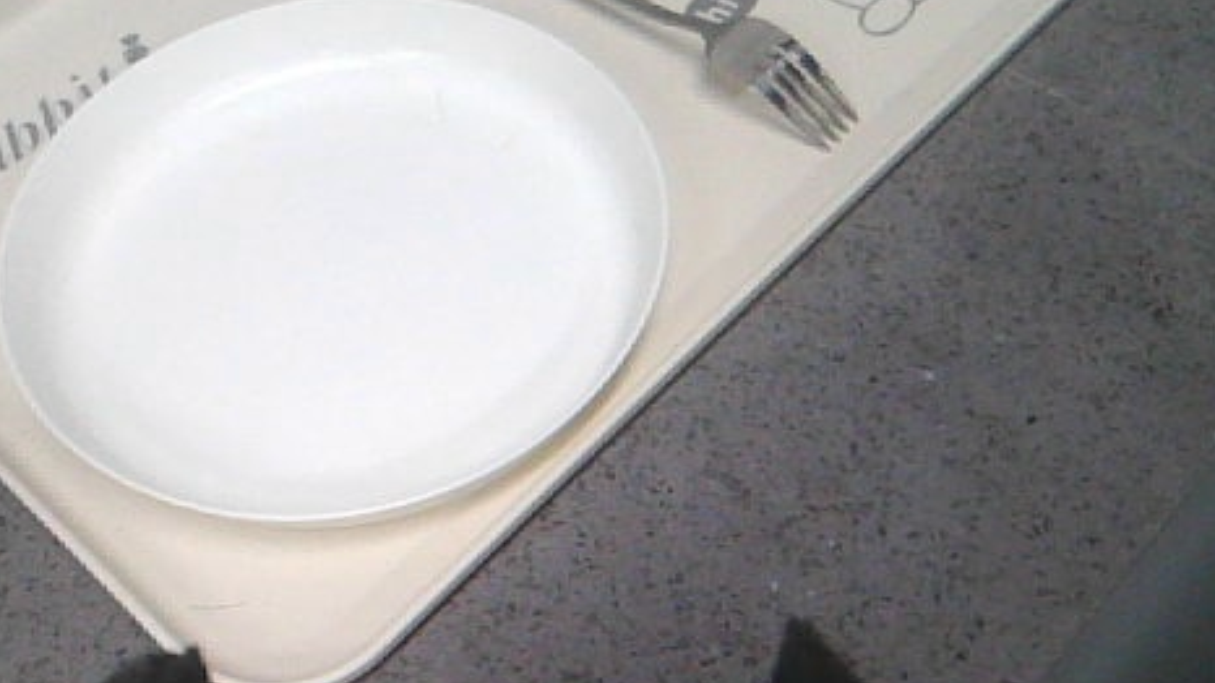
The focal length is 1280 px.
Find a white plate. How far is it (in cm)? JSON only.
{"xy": [329, 261], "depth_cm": 36.4}
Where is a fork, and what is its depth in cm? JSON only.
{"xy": [754, 53], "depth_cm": 37.4}
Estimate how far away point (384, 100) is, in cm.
39.5
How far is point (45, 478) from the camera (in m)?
0.335
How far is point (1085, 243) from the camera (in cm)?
35.0
